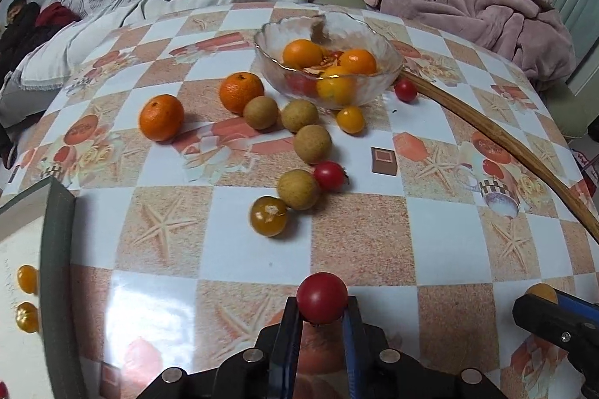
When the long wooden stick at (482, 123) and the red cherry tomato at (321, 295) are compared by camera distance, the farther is the long wooden stick.
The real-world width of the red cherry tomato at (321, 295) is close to 2.1 centimeters.
